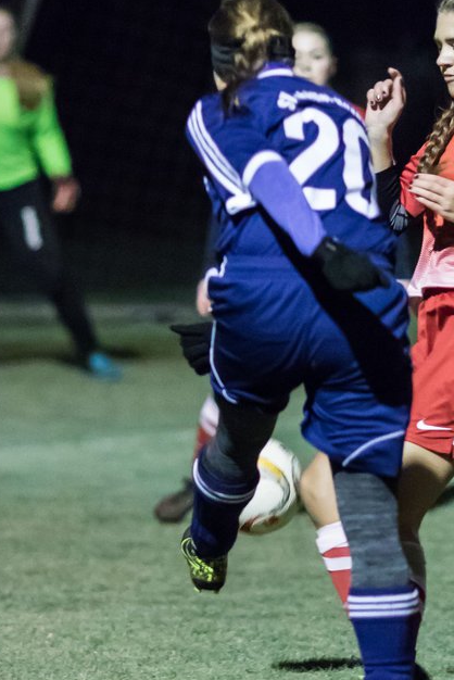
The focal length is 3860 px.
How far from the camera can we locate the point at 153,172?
36698 mm

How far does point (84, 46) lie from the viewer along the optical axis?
44.8 m

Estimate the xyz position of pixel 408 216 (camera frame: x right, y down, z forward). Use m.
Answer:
(0.44, -0.30, 9.32)

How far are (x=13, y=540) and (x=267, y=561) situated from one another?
3.61ft

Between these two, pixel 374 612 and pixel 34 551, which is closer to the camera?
pixel 374 612

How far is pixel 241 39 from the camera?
810 cm

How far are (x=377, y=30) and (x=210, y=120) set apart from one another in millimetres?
51536

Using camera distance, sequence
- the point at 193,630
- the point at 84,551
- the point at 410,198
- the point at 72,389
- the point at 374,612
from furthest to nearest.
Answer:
the point at 72,389 > the point at 84,551 > the point at 193,630 > the point at 410,198 > the point at 374,612

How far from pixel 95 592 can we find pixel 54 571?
2.25 ft

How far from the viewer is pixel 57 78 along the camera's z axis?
49244mm

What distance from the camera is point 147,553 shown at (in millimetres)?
13554

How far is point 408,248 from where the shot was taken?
42.3m

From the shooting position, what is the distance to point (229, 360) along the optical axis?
26.9 ft

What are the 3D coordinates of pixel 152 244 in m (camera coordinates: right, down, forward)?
(-0.89, -1.13, 46.07)

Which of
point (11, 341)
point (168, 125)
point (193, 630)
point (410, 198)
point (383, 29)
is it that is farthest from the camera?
point (383, 29)

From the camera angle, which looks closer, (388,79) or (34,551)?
(388,79)

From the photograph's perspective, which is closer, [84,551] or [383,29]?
[84,551]

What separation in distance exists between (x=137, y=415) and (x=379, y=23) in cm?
3920

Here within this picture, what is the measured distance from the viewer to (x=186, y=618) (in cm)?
1149

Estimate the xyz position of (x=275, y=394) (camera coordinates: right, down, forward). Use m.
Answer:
(0.10, 0.12, 8.30)

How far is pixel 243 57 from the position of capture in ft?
26.5

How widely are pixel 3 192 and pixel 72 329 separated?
3.31 feet

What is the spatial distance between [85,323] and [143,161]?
13.5 metres
